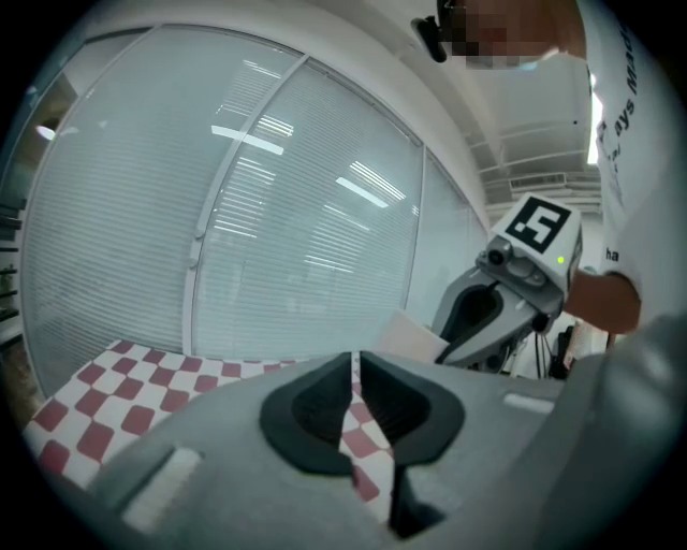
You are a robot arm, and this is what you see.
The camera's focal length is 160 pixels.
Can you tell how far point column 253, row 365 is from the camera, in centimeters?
50 cm
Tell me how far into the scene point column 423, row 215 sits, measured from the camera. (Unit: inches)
46 in
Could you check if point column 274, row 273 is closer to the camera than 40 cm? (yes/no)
No
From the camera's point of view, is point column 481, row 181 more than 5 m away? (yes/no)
No
